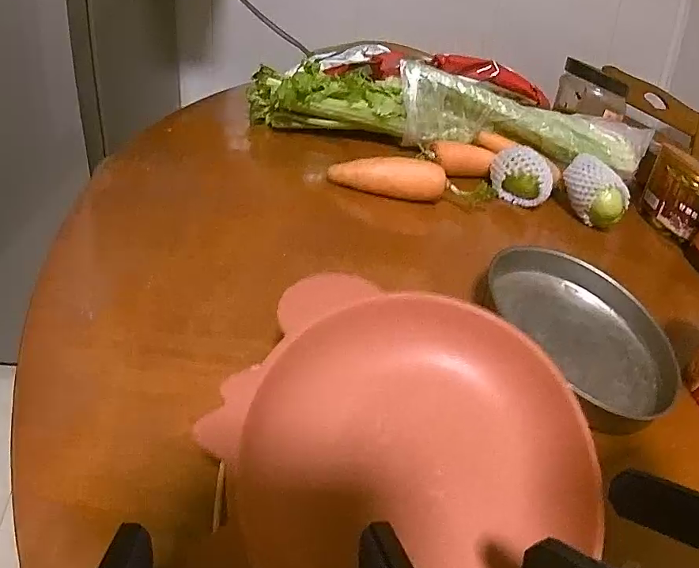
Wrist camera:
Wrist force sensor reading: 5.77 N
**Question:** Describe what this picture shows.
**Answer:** A brown wooden table holds a pink plate, a round metal pan, and an assortment of vegetables and jars, with dark gripper parts visible along the bottom edge.

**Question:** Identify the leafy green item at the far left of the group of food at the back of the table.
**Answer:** It is a bunch of celery.

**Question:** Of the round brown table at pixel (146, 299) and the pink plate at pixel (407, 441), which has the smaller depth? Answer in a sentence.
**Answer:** The pink plate is in front.

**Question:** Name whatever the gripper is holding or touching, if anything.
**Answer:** Possibly the pink plate; contact is unclear

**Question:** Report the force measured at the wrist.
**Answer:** 5.77 N

